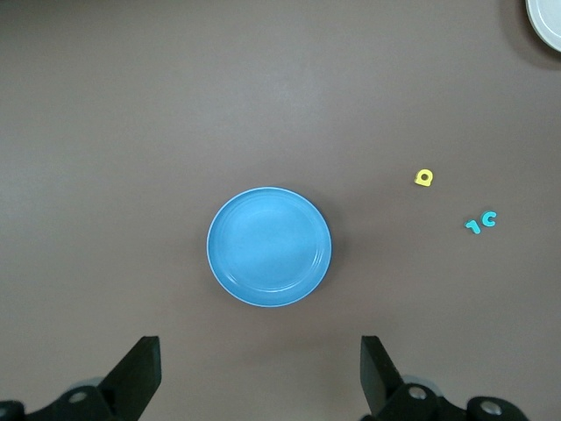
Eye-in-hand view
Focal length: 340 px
Q: Quick one: depth of the surface at column 232, row 132?
A: Roughly 0.529 meters
Q: How much distance separates the camera from the surface at column 457, row 285?
A: Roughly 0.572 meters
Q: How far away does the surface at column 96, row 296 sit from the point where this was shot?
A: Roughly 0.586 meters
Q: Depth of the blue plate seen at column 270, row 246 from the viewer?
A: Roughly 0.559 meters
Q: How far into the scene is the surface at column 195, row 229, counting from the camera?
A: Roughly 0.560 meters
Q: Distance of the surface at column 340, row 67 from the lens?
A: Roughly 0.509 meters
Q: please estimate depth for the surface at column 515, row 309
A: Roughly 0.578 meters
Q: Estimate depth: the surface at column 496, row 214.
A: Roughly 0.548 meters
